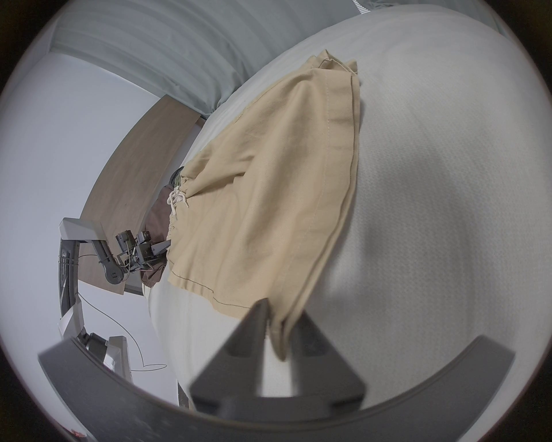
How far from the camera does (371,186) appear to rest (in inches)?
3.06

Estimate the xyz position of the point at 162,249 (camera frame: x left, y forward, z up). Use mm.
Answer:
(301, 337, -74)

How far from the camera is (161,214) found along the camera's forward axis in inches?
16.62

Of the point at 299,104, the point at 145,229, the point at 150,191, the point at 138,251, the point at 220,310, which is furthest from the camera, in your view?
the point at 150,191

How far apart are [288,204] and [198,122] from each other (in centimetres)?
148.8

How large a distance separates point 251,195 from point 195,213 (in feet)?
0.571

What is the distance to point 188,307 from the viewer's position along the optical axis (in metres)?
0.175

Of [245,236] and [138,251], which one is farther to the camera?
[138,251]

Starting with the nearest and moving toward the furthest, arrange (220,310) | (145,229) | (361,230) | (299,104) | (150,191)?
1. (361,230)
2. (299,104)
3. (220,310)
4. (145,229)
5. (150,191)

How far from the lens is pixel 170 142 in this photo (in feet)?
2.936

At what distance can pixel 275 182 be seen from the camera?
4.13 inches

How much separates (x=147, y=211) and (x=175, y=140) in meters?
0.582

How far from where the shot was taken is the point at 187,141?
1.003 meters

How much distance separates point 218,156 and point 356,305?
19.2 cm

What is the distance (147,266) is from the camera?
33.7 cm

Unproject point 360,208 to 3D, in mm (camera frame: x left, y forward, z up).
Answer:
(-49, 80, 8)

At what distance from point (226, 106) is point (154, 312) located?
3.288ft

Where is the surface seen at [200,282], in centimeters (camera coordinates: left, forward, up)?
(8.3, 14.8, -6.7)

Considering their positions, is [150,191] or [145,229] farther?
[150,191]

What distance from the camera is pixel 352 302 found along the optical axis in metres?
0.064

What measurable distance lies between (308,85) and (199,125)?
1425 millimetres

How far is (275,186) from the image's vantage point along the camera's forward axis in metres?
0.106

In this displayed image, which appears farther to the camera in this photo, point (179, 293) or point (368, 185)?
point (179, 293)
